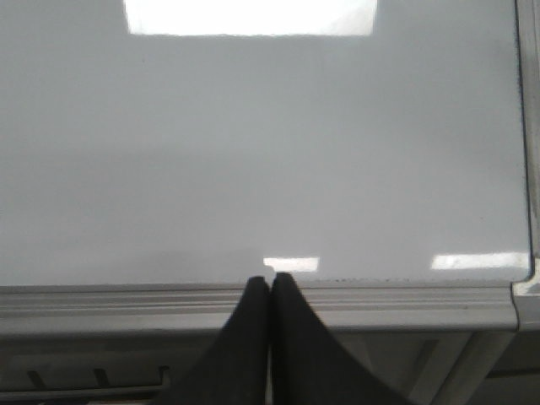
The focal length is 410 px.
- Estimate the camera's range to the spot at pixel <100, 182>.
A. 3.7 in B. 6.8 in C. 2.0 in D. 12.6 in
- B
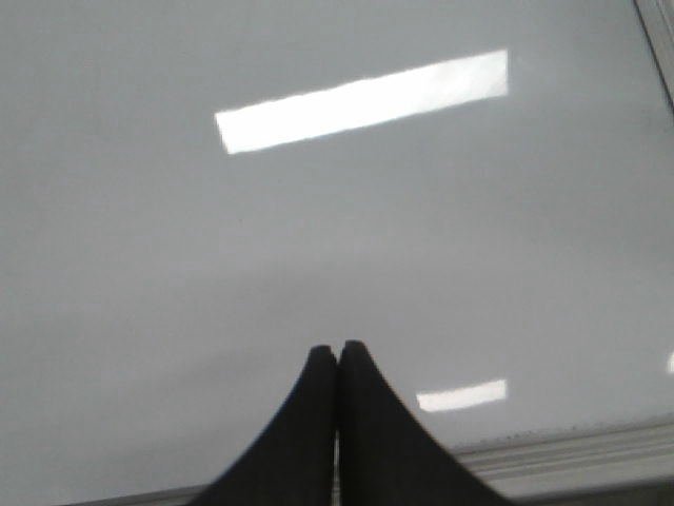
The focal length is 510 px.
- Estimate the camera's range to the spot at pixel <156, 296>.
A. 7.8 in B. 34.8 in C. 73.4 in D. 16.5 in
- A
